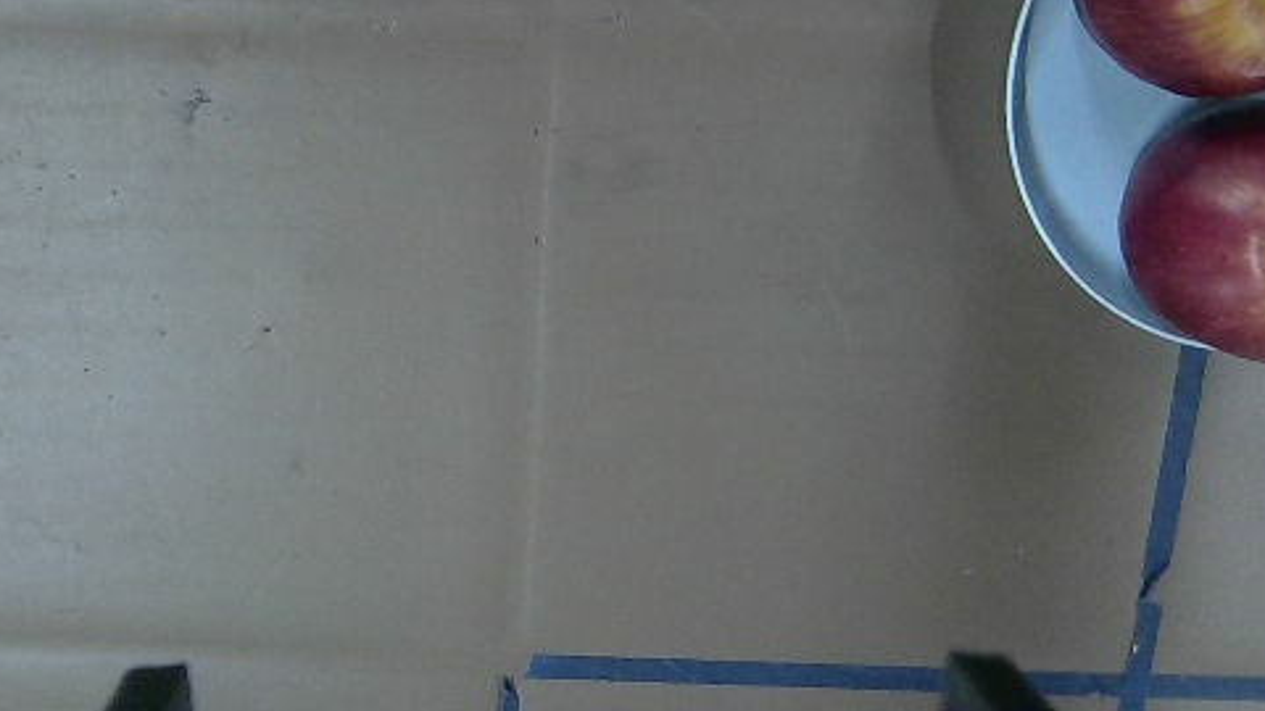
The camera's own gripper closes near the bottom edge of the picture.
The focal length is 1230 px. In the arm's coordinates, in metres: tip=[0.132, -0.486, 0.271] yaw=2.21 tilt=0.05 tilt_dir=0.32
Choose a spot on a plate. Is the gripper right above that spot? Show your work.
Plate: pixel (1081, 117)
Going straight down, the gripper lands at: (516, 292)
Offset right in the image ~ 0.190 m
Offset up in the image ~ 0.057 m
Image right, in the arm's axes = (cos(yaw), sin(yaw)) = (cos(2.21), sin(2.21)) = (-0.597, 0.803)
Image up, in the arm's axes = (-sin(yaw), cos(yaw)) = (-0.803, -0.597)
Move = offset right * image right + offset up * image up = 0.190 * (-0.597, 0.803) + 0.057 * (-0.803, -0.597) = (-0.159, 0.119) m
Target = tip + move = (0.132, -0.486) + (-0.159, 0.119) = (-0.027, -0.367) m
Length of the move = sqrt((-0.159)**2 + 0.119**2) = 0.199 m
Lined up (within 0.02 m)? 0.199 >= 0.02, so no
